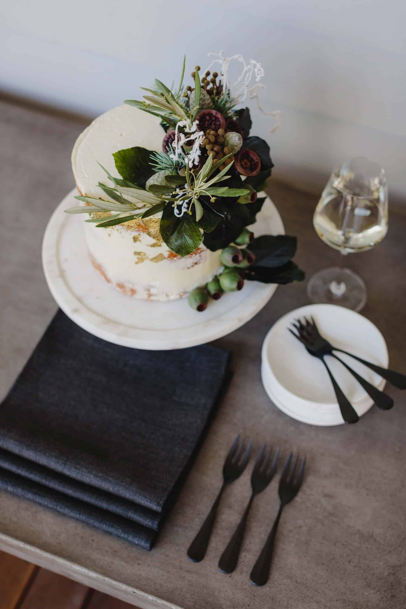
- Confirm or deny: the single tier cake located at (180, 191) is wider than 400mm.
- no
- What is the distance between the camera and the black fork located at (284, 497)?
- 829mm
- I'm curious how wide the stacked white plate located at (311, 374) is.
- 157mm
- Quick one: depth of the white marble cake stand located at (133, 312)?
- 859mm
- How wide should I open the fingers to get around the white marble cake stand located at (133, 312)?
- 261mm
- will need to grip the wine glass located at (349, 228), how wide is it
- 92mm
